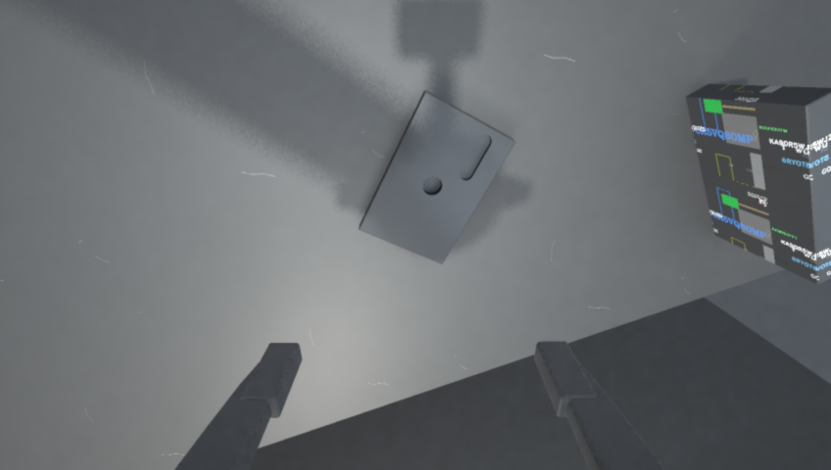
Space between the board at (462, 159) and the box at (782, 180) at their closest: 0.14 m
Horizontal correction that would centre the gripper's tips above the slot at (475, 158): 0.07 m
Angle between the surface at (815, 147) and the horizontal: 1°
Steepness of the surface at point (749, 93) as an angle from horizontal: 90°
